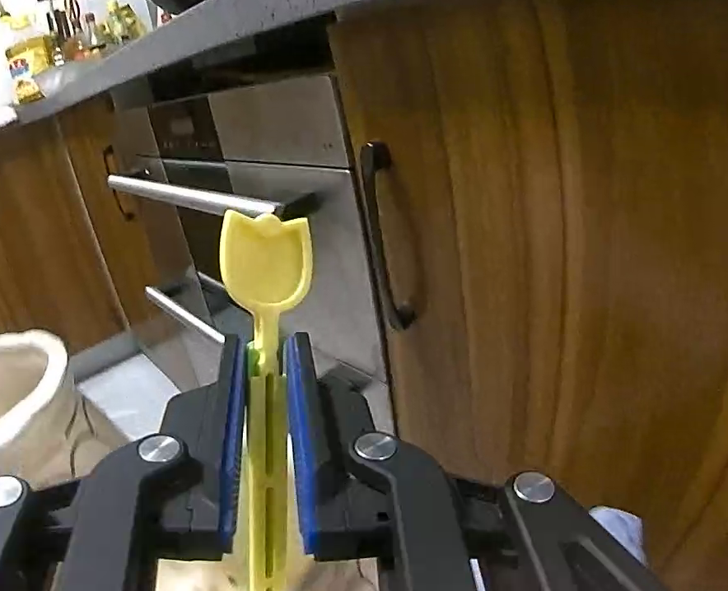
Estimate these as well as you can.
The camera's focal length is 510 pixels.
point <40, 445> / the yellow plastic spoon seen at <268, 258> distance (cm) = 8.8
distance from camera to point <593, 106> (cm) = 22.6
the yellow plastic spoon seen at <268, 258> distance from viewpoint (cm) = 13.3
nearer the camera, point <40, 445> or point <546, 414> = point <40, 445>
